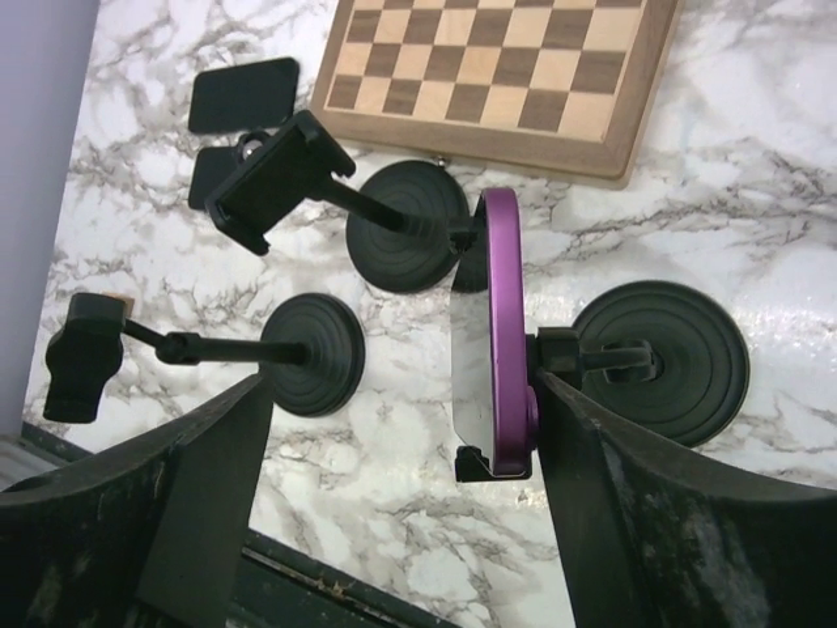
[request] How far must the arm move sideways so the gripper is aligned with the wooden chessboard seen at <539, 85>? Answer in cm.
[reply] Right by 9cm.
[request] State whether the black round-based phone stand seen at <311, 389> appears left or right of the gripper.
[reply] Left.
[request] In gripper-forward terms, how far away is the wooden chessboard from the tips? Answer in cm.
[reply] 28cm.
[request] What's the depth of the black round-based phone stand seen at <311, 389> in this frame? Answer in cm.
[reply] 45cm.
